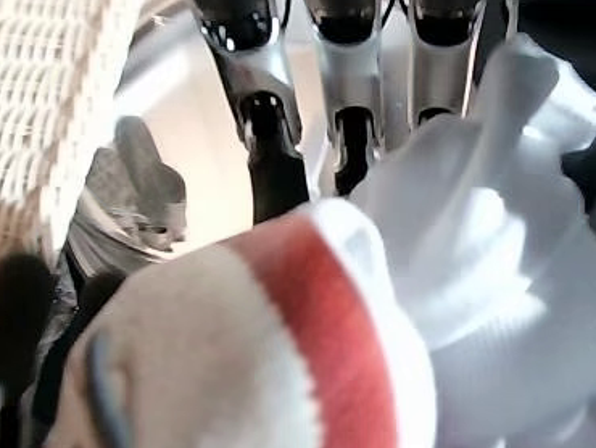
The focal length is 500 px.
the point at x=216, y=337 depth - 6.5 cm
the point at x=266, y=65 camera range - 12.5 cm
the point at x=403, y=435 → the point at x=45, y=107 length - 26.2 cm
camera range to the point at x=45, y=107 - 27.2 cm
